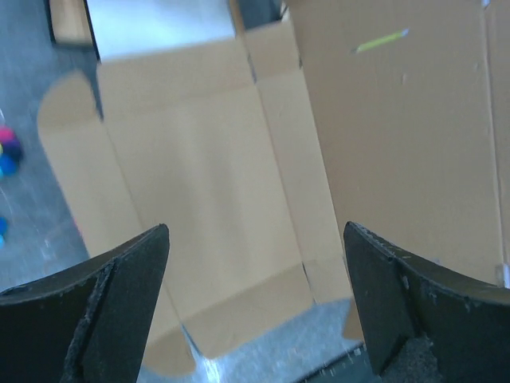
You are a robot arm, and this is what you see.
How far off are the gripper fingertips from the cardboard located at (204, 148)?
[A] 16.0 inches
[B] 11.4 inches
[B] 11.4 inches

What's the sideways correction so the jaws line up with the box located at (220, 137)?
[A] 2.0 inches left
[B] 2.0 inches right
[A] 2.0 inches left

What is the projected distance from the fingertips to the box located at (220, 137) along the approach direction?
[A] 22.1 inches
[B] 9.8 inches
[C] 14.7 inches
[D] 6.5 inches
[B] 9.8 inches

